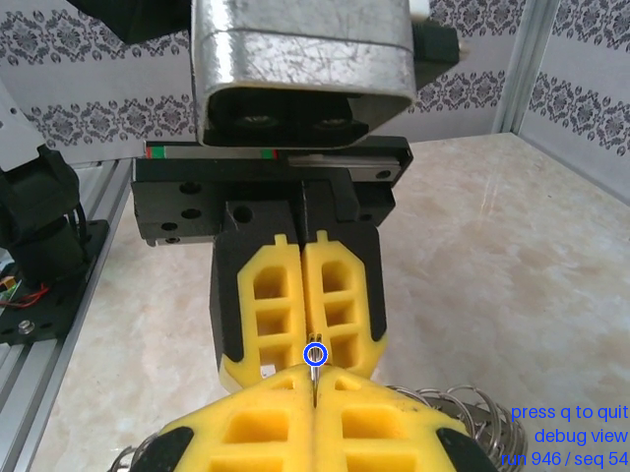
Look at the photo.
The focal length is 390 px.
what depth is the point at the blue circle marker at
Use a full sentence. The point at the blue circle marker sits 0.112 m from the camera.
